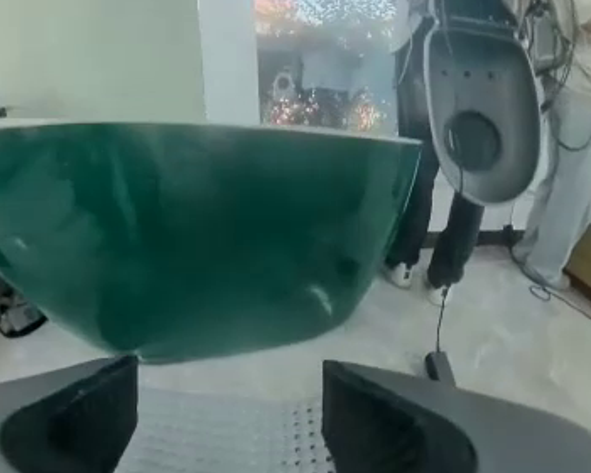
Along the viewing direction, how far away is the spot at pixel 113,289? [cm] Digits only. 37.0
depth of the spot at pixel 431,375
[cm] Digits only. 56.7
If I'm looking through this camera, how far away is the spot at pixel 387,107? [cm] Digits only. 128.4
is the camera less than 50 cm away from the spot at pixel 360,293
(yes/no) no
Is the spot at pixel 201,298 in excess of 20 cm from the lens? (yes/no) yes
